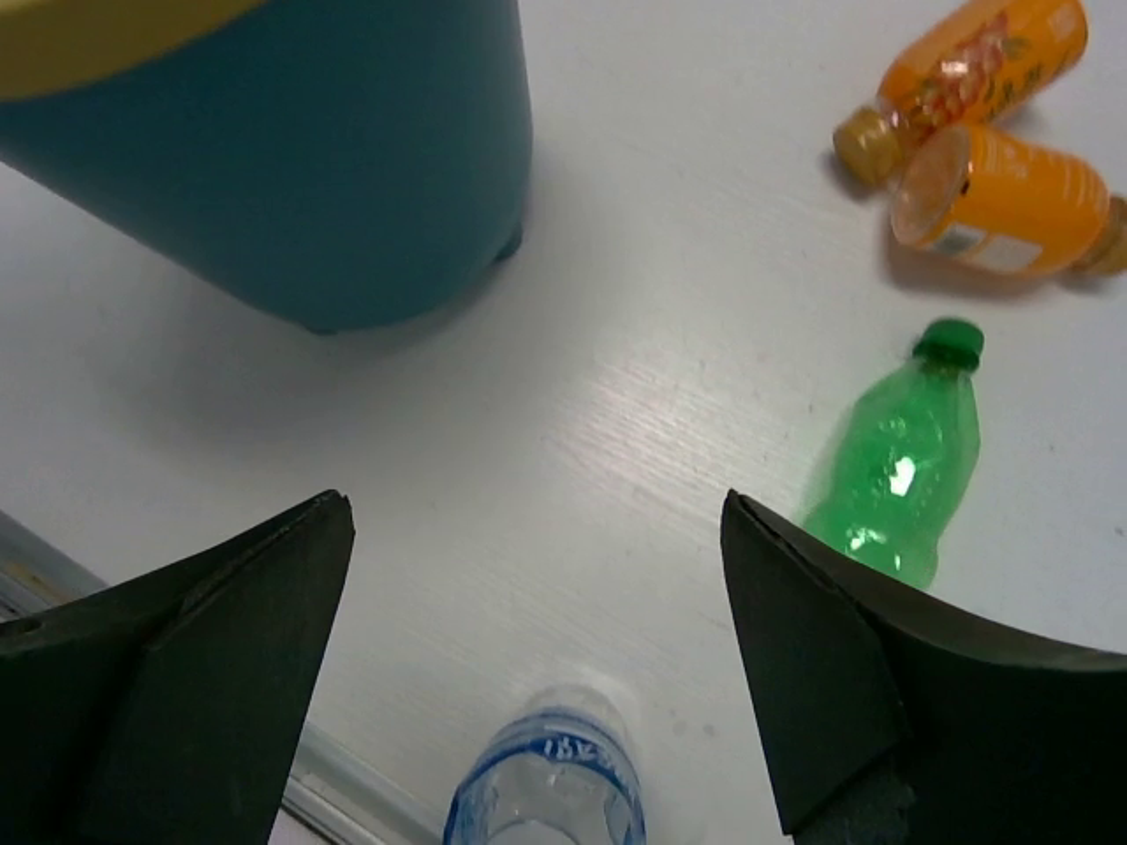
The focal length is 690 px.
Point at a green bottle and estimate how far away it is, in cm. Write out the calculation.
Position in the image: (906, 458)
Edges: (850, 416), (973, 468)
Size in the image = sqrt((973 - 850)^2 + (468 - 416)^2) = 134 px
Physical size ≈ 6.2 cm
Depth = focal length * physical size / size in the image = 690 * 6.2 / 134 = 31.9 cm
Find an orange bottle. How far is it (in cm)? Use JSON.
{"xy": [999, 203], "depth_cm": 32.5}
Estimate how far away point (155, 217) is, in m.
0.236
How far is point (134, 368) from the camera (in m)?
0.423
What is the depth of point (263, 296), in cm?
32.5
